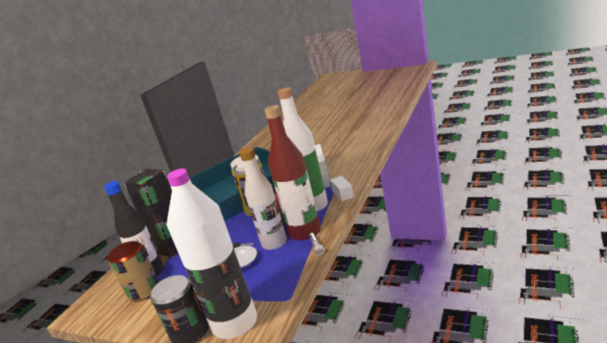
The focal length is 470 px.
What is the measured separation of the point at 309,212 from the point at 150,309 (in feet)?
1.273

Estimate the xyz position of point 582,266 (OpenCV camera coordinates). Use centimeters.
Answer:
(120.6, 41.4, 208.0)

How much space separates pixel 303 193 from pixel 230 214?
0.289 m

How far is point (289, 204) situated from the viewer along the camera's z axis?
1.017 meters

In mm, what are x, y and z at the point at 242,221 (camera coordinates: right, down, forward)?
(-154, 127, 1192)

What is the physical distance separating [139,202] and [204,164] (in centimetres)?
180.2

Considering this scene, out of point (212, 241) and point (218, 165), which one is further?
point (218, 165)

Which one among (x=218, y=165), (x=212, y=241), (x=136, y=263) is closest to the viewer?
(x=212, y=241)

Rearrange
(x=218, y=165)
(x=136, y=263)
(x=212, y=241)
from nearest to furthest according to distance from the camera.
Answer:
1. (x=212, y=241)
2. (x=136, y=263)
3. (x=218, y=165)

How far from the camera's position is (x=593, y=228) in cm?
228.7

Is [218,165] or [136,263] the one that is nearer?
[136,263]

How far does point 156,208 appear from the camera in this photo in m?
1.059

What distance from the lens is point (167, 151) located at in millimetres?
2563

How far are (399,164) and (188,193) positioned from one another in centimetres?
173.3

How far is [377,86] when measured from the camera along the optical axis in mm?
1942

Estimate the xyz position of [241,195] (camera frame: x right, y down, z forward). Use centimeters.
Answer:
(-15.7, 6.0, 117.7)

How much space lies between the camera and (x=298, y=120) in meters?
1.080

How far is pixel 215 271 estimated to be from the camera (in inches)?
30.12

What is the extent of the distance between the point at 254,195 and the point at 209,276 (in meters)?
0.261

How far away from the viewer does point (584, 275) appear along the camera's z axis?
6.673 ft

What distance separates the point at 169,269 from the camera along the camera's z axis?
3.502ft

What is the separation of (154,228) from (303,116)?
87.3cm
